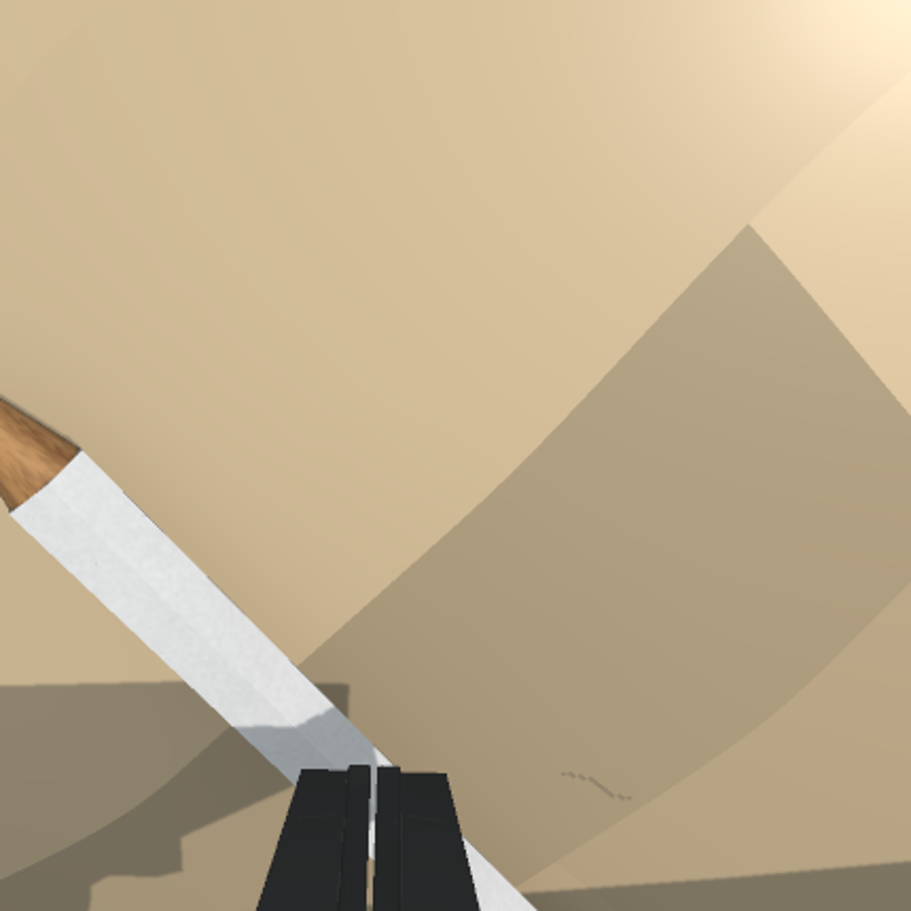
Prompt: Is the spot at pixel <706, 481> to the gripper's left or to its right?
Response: To center on the spot at pixel <706, 481>, the arm must translate right.

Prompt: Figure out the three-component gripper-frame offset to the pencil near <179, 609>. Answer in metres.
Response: Relative to the gripper's fingertips, the pencil near <179, 609> is positioned 0.02 m to the left, 0.02 m up and 0.01 m forward.

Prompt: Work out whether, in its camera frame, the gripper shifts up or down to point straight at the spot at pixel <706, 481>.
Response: The gripper, to aim squarely at the spot at pixel <706, 481>, must move in the image up.

